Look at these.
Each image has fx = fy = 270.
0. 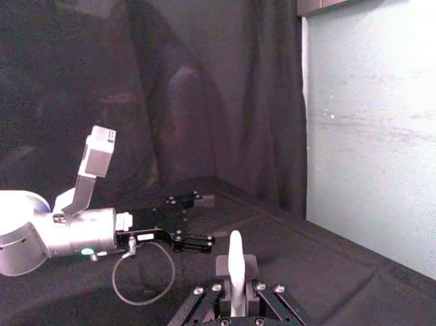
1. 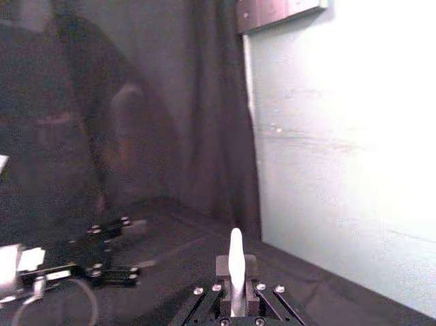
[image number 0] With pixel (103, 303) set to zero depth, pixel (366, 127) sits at thirteen inches.
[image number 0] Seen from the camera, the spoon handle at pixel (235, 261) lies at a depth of six inches.
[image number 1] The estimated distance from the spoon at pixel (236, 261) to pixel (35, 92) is twenty-nine inches.
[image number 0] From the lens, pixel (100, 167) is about eleven inches away.
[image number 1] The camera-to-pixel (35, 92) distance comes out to twenty-six inches.
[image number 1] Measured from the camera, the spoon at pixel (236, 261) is six inches away.
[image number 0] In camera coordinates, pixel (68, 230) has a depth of thirteen inches.
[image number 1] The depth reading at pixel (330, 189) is twenty-nine inches.
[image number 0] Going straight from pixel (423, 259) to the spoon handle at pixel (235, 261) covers thirty-one inches.
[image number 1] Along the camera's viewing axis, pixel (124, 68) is thirty inches out.
